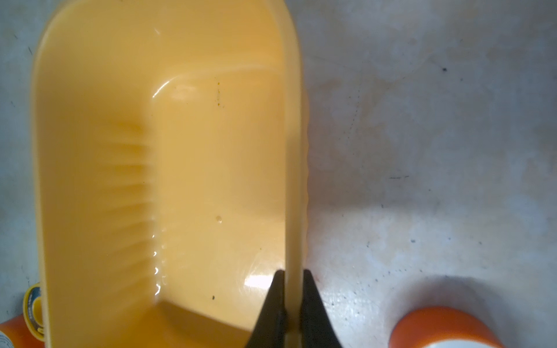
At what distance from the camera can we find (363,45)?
0.136 metres

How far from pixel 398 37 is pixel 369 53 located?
0.020m

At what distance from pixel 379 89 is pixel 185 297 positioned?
0.696 ft

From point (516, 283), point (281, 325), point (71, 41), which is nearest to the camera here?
point (281, 325)

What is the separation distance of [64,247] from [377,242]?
19.4cm

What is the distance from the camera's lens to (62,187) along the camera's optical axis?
4.36 inches

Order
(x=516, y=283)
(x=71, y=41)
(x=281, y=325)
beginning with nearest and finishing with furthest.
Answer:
1. (x=281, y=325)
2. (x=71, y=41)
3. (x=516, y=283)

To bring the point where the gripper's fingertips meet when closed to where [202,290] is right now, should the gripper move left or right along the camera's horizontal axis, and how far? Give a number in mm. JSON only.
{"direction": "left", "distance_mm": 67}

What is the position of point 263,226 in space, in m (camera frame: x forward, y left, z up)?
(0.139, 0.015, -0.038)

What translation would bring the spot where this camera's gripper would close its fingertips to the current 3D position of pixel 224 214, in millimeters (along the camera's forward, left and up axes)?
(51, 46, 20)

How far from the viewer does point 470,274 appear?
12.5 cm

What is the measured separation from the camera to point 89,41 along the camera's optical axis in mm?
103

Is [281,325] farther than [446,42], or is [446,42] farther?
[446,42]

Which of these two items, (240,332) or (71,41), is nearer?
(71,41)

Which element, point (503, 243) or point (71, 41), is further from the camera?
point (503, 243)

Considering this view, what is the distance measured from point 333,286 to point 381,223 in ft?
0.184

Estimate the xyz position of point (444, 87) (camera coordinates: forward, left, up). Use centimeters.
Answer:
(12.6, -10.3, 5.0)

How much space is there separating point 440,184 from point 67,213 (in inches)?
9.00

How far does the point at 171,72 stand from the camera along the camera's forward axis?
139 mm

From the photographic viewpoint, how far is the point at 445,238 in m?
0.128

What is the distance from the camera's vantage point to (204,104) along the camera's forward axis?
143 millimetres

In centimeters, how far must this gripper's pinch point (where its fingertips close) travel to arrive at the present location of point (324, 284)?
6.6

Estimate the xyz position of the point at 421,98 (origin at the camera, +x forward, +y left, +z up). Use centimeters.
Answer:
(12.9, -9.0, 4.5)

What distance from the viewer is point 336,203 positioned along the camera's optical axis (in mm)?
143

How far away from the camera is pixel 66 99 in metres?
0.108

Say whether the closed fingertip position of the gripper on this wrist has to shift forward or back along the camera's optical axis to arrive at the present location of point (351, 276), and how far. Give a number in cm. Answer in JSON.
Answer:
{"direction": "forward", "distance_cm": 4.7}

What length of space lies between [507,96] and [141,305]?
0.937 feet
